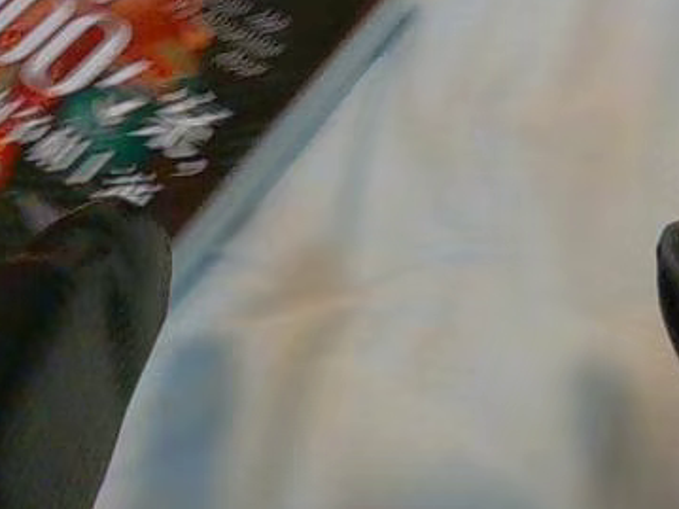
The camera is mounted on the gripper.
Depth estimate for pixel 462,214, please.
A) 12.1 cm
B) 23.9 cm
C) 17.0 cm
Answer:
C
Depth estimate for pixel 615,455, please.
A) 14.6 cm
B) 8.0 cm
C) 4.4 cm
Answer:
A
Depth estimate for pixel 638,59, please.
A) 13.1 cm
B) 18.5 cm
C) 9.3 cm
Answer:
B
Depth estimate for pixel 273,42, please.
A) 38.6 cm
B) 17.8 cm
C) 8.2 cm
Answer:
B
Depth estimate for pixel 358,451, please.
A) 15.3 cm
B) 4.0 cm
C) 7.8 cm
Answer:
A
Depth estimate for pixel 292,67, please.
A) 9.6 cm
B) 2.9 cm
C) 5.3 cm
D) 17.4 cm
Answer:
D
